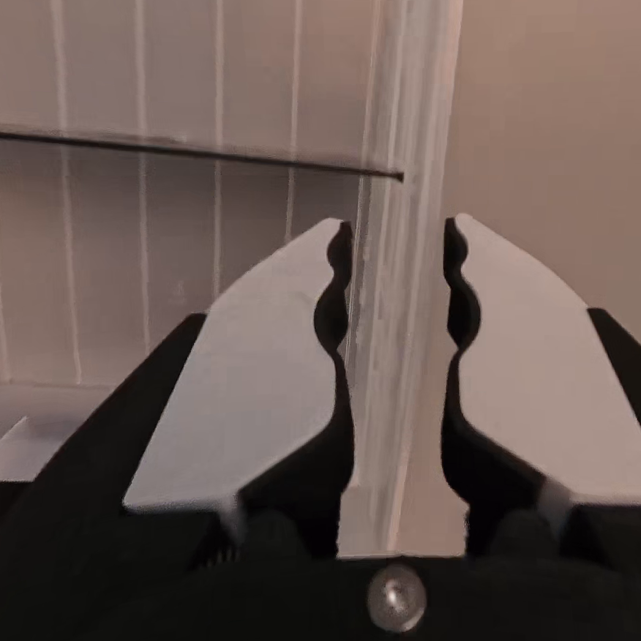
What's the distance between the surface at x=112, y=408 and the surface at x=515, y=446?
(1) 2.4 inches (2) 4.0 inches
1
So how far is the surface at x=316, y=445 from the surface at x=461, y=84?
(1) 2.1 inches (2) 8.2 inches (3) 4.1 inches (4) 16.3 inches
2
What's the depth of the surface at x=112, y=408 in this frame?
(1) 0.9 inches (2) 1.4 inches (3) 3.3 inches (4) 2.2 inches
3
